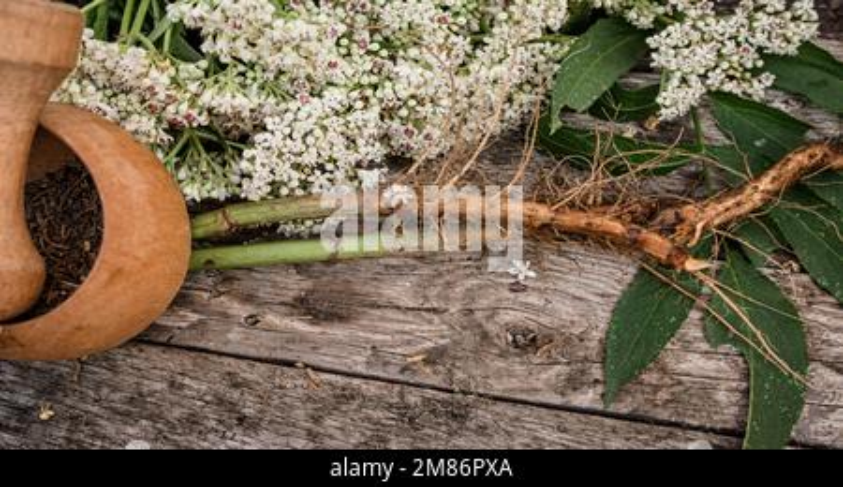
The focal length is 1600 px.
the green leaf at (778, 336) distance from lens: 22.2 in
measured distance the brown root at (613, 235) to the green stem at (283, 253): 4.8 in
depth reading for the brown root at (613, 235): 22.7 in
the surface at (634, 221) camera depth: 23.1 in
